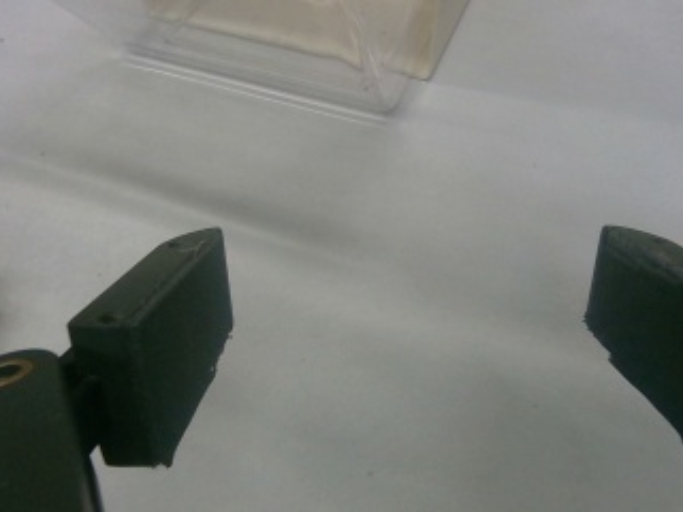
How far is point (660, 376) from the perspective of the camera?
7.5 cm

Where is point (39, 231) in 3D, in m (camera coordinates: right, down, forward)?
(-0.100, -0.008, 0.162)

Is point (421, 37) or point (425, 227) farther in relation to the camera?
point (421, 37)

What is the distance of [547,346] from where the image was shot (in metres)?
0.13

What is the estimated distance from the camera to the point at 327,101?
7.29 inches

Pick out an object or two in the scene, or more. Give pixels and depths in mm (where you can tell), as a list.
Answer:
- clear plastic box (291, 43)
- plain white tabletop (406, 214): 155 mm

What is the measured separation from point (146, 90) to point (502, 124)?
144 millimetres

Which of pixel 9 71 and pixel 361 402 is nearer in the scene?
pixel 361 402

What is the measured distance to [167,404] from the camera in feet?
0.24

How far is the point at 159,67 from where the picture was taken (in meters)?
0.20

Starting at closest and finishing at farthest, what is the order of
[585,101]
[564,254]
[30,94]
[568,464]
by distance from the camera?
[568,464], [564,254], [585,101], [30,94]

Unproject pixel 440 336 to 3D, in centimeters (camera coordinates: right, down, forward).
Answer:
(2.9, 2.3, 13.3)

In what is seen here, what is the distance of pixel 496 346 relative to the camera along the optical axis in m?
0.13

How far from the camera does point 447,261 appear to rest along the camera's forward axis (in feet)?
0.48

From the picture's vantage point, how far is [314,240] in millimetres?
153

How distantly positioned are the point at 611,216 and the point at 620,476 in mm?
82

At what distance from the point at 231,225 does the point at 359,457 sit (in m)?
0.08

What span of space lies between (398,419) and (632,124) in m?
0.14
